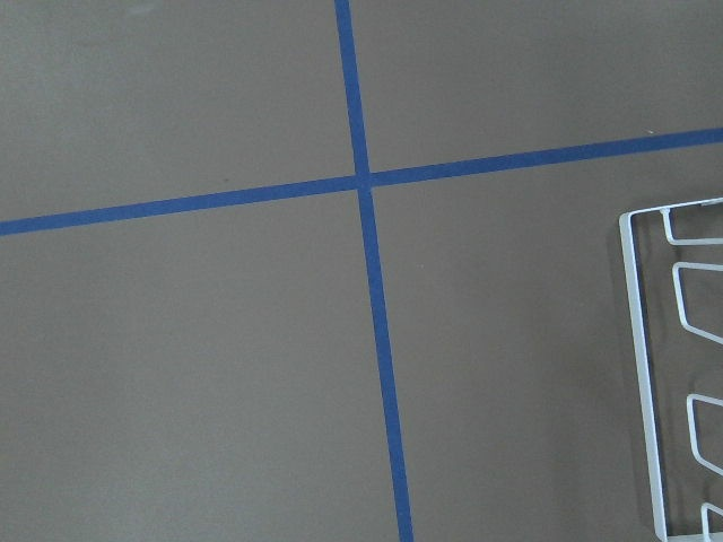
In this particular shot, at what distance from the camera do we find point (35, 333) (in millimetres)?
394

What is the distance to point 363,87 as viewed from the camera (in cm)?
37.0

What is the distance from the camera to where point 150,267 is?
0.39 m

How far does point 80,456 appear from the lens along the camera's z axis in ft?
1.29

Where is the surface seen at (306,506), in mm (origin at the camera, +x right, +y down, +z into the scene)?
(-40, 170, 382)

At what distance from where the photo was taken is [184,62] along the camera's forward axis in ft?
1.24

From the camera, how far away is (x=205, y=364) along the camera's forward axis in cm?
38.5

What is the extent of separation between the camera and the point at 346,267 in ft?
1.23

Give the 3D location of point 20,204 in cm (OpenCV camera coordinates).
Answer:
(-25.5, -5.1, 39.1)

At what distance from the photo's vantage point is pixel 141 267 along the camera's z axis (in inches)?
15.20

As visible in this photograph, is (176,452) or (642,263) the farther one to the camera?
(176,452)

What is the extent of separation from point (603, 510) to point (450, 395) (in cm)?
13.3

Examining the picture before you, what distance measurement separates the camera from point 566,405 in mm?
366

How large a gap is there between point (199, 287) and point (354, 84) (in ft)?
0.60

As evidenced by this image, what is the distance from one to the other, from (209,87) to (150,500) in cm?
30.8

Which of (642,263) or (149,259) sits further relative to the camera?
(149,259)

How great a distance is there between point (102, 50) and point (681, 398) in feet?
1.57

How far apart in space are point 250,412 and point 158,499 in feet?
0.32

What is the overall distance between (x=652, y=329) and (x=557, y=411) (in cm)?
8.6

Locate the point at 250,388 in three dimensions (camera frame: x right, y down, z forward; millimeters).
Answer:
(-81, 85, 383)
